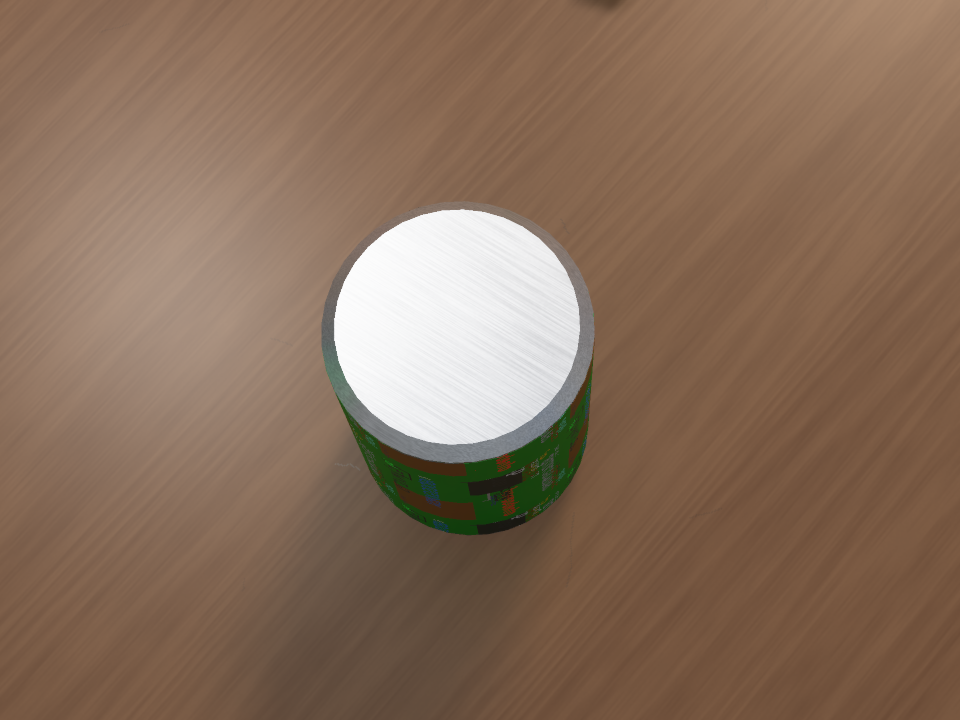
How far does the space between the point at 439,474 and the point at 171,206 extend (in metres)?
0.18

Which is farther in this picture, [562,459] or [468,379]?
[562,459]

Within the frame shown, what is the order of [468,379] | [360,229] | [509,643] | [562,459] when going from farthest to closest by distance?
[360,229] → [509,643] → [562,459] → [468,379]

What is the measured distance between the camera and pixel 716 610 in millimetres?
568

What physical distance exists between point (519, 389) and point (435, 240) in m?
0.05

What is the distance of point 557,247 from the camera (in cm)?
49.0

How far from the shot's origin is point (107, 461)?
0.59m

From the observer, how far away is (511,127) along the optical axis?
617 mm

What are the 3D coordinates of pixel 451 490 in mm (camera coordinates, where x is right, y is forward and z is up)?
(-8, 509, -37)

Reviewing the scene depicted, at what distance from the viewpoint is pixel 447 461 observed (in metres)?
0.47

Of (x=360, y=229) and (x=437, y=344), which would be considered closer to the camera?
(x=437, y=344)

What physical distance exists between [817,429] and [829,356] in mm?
25

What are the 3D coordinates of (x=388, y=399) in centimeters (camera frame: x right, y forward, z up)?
(-2.4, 47.7, -1.0)

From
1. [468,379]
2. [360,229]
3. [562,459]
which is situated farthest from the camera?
[360,229]

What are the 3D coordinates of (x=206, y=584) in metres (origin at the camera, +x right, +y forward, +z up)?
(-0.088, 0.576, -0.072)

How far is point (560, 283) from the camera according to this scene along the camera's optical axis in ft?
1.59

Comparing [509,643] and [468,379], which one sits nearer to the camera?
[468,379]

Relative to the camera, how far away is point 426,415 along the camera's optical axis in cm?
47.5

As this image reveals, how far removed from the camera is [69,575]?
0.58m

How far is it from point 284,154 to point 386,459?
0.16 m

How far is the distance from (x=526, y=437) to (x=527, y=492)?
0.06 meters

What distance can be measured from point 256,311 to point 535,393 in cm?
15.6

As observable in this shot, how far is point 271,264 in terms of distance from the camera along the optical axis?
23.87 inches
